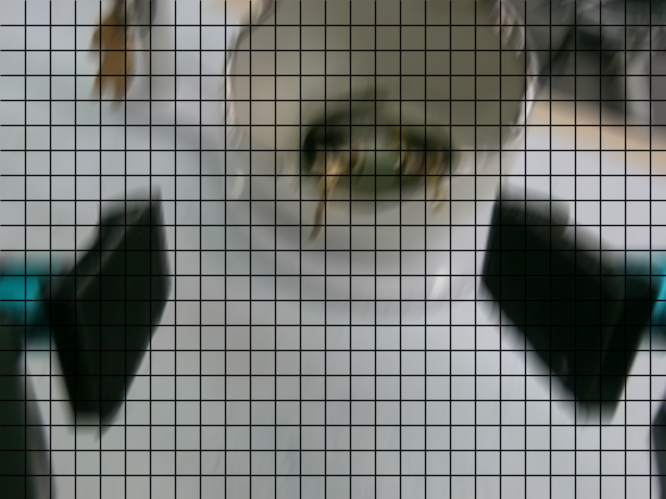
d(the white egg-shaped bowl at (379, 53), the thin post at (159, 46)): 0.127 m.
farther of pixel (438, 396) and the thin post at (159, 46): The thin post at (159, 46).
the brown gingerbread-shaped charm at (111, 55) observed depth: 0.234 m.
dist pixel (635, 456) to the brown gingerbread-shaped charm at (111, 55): 0.314 m.
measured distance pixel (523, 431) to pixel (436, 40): 0.185 m.
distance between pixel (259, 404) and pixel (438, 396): 0.078 m.
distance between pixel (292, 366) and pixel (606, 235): 0.211 m.
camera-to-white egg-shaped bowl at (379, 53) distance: 0.242 m.
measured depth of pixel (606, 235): 0.288 m.
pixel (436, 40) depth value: 0.227 m.
